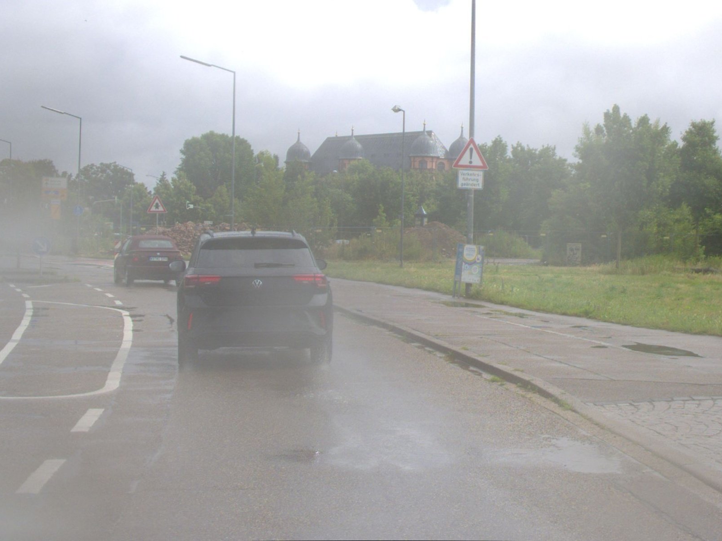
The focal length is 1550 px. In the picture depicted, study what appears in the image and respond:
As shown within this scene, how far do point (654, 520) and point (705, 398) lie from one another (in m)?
5.41

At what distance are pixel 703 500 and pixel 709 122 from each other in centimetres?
6739

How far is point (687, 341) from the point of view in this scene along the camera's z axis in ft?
66.4

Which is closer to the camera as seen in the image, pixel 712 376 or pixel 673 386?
pixel 673 386

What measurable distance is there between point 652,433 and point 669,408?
1.53 m

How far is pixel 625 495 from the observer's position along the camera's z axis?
8953 millimetres

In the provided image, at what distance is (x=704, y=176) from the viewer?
7266 cm

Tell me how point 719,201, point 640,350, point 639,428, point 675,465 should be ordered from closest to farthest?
point 675,465, point 639,428, point 640,350, point 719,201

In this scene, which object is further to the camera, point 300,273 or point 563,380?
point 300,273

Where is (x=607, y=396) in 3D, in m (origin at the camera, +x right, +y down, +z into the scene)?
(2.19, 1.12, 13.75)

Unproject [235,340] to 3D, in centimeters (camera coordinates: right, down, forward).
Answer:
(-135, 75, 1671)

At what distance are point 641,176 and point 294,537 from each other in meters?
56.8

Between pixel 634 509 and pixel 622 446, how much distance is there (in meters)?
2.43

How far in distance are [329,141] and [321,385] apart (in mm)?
19693

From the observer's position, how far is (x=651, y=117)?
64063 millimetres

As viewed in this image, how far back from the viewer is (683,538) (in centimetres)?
773

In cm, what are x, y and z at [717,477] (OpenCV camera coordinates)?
(220, 127, 954)

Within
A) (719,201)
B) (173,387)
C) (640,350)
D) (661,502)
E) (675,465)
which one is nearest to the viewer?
(661,502)

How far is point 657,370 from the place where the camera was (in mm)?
15668

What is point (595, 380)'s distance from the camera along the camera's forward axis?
14874mm

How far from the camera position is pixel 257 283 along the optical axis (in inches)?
655

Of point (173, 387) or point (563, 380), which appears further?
point (173, 387)

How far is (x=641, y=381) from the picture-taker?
570 inches
